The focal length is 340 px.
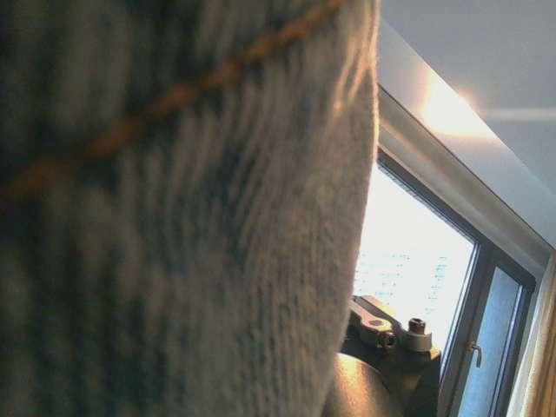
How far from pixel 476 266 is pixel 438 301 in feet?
1.099

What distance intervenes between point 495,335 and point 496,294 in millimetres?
247

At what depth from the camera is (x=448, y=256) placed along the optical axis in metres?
2.015

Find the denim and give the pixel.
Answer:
(175, 218)

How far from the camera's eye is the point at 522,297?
6.970 feet

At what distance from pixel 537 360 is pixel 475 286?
450 mm

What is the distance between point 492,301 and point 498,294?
70 mm

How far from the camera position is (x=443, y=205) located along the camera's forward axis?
6.395 feet

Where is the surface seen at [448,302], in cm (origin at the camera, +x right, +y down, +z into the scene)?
(102.5, 54.3, 198.0)

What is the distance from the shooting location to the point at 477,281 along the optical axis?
6.603 feet

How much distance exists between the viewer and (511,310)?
208.6 centimetres

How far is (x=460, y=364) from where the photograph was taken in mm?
1880

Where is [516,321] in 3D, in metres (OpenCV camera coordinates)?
(1.487, 0.685, 2.063)

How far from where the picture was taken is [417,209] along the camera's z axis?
196.2 cm

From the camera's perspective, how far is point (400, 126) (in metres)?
1.661
